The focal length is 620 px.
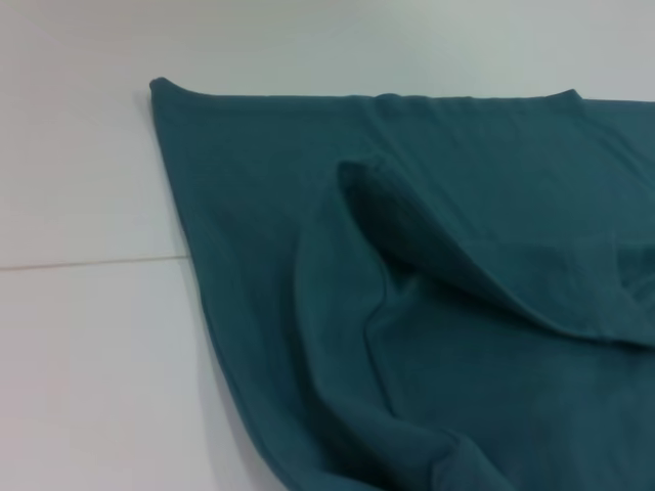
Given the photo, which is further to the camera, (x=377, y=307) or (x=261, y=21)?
(x=261, y=21)

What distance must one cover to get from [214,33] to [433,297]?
369 millimetres

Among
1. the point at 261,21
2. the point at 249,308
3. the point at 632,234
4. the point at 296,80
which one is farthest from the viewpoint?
the point at 261,21

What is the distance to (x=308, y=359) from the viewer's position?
28.3 centimetres

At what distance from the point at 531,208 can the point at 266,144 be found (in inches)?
7.38

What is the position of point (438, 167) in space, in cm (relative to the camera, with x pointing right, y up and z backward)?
(8.5, 6.0, -45.2)

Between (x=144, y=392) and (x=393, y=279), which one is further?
(x=393, y=279)

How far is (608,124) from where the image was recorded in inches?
21.99

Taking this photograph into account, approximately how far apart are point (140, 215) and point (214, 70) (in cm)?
21.0

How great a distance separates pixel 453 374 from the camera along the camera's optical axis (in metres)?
0.29

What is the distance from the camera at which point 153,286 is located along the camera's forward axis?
1.025ft

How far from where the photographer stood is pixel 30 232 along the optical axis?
329mm

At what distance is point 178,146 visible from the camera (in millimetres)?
411

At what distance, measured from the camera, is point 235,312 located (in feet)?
1.00

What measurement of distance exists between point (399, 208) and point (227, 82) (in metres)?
0.25

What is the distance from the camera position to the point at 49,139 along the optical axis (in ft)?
1.31

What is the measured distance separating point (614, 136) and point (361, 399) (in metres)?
0.39

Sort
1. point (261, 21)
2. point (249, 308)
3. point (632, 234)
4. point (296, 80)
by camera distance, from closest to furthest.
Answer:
point (249, 308), point (632, 234), point (296, 80), point (261, 21)

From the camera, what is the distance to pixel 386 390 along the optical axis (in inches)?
11.03

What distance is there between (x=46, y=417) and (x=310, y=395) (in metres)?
0.11

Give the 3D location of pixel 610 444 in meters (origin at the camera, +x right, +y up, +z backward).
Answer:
(0.128, -0.087, -0.279)

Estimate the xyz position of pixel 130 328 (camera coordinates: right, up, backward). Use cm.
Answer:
(-8.8, -3.7, -28.9)

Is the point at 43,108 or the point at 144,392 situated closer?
the point at 144,392
